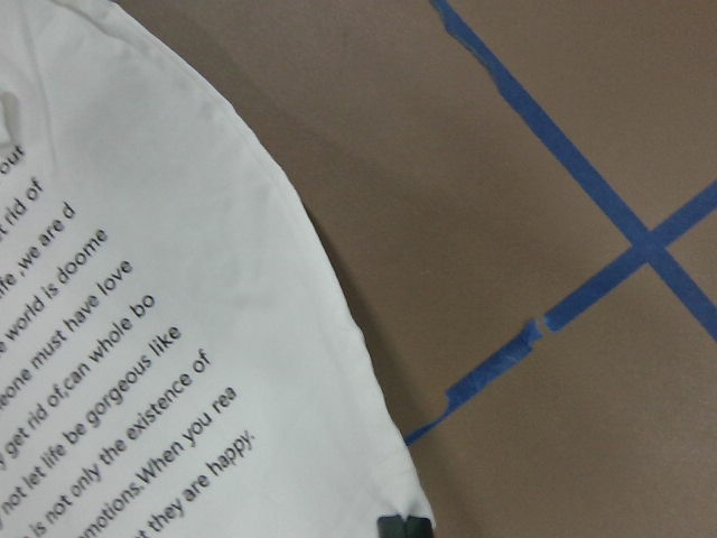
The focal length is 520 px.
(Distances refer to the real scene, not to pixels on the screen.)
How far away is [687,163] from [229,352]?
9.25 inches

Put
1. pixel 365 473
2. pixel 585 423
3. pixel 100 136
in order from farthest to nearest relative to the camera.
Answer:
pixel 100 136, pixel 585 423, pixel 365 473

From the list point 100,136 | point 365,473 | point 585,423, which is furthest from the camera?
point 100,136

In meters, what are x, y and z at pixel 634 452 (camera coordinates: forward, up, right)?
(0.241, -0.086, 0.128)

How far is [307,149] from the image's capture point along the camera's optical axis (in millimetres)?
269

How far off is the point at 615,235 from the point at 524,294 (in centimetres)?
5.0

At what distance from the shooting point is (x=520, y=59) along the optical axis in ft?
0.82

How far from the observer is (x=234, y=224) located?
25.6 cm

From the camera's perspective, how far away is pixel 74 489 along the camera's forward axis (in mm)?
273

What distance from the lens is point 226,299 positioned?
0.844 ft

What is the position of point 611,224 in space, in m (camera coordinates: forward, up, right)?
(0.244, 0.020, 0.118)

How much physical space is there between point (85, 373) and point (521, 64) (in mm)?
271

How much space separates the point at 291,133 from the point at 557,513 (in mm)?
229

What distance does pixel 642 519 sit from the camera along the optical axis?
0.24 metres

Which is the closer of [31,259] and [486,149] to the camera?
[486,149]

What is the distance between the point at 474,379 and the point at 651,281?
0.09m

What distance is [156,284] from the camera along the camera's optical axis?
0.26 metres

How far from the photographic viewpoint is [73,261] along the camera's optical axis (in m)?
0.27

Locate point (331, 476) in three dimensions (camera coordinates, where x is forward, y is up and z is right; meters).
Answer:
(0.235, -0.095, -0.013)

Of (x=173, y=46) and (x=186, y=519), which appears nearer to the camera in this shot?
(x=186, y=519)

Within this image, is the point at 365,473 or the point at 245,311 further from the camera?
the point at 245,311

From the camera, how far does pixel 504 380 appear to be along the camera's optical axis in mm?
252

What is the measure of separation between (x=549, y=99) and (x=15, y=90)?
27.4cm
